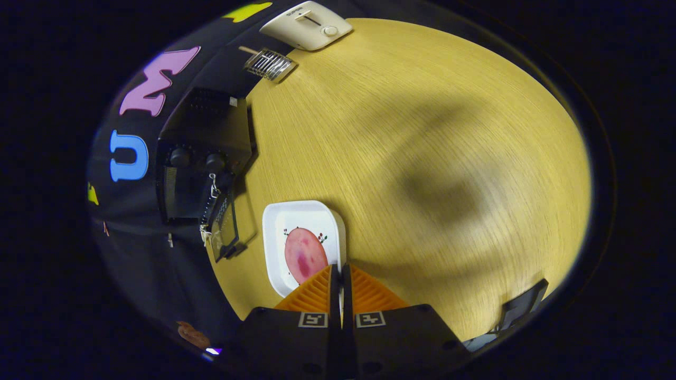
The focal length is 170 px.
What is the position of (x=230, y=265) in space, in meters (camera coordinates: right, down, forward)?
(-0.339, 0.239, 0.404)

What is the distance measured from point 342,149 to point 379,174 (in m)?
0.06

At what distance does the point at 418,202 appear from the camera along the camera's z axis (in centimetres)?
14.3

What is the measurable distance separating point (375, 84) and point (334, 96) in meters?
0.06

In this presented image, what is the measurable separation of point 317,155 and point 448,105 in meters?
0.17

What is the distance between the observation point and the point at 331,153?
196 millimetres

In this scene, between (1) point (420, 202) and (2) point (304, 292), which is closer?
(2) point (304, 292)

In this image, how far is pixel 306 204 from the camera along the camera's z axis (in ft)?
0.59

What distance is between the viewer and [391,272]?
0.15 m

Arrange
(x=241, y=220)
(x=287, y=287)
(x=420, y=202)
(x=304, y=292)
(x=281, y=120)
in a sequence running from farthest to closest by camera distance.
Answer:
(x=241, y=220) > (x=281, y=120) > (x=287, y=287) > (x=420, y=202) > (x=304, y=292)

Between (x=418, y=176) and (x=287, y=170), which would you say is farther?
(x=287, y=170)

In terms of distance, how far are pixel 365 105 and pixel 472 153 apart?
13.0 centimetres

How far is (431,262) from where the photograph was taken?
132 millimetres

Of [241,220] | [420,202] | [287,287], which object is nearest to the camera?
[420,202]

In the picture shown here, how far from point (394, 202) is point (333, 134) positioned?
116 mm

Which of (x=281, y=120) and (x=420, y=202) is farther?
(x=281, y=120)

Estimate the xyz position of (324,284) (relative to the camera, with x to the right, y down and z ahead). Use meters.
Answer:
(-0.014, 0.075, 0.114)

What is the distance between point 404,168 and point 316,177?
0.351 ft

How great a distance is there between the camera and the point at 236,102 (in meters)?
0.31

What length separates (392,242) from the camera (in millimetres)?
154

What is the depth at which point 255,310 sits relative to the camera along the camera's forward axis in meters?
0.06

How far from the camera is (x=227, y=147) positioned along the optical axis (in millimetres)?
234

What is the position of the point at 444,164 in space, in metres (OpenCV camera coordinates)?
(0.088, -0.032, 0.129)
